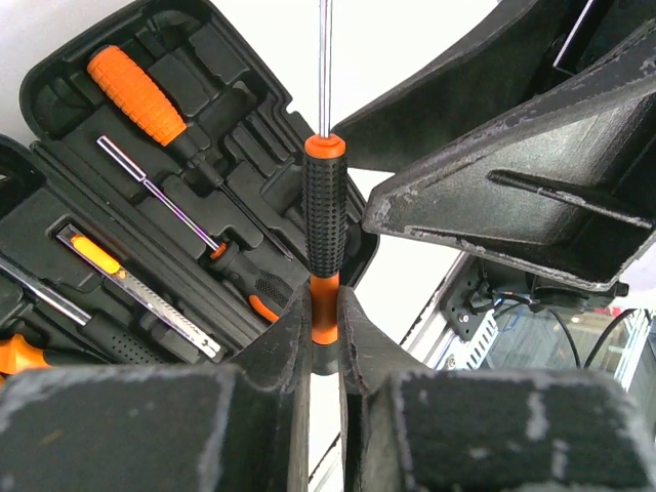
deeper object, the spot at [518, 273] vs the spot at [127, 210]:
spot at [518, 273]
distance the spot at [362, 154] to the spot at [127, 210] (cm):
17.2
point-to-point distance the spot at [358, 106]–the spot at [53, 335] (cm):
30.5
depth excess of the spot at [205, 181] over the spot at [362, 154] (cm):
13.7
